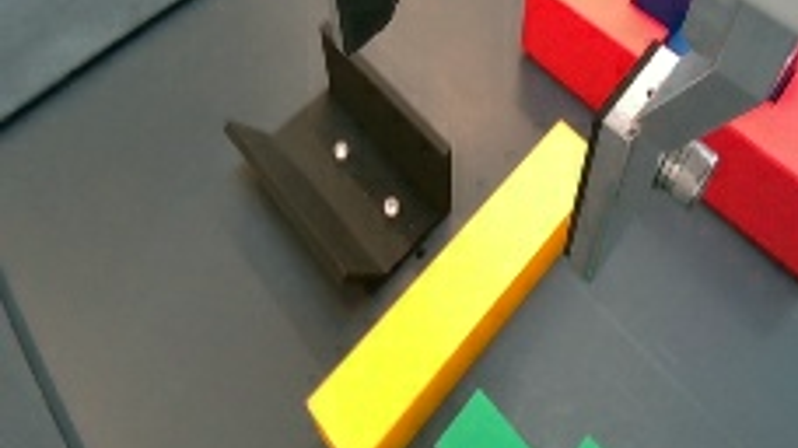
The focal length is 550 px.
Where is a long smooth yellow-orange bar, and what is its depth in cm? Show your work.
Pixel: (390, 386)
Edges: (421, 275), (494, 334)
Size in pixels = √((494 − 421)² + (334 − 275)²) = 94 px
Real size ≈ 5.0 cm
Distance from the camera = focal length × real size / size in pixels = 550 × 5.0 / 94 = 29.3 cm
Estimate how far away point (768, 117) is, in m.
0.322
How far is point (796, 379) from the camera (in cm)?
31.0
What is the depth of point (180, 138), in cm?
39.2
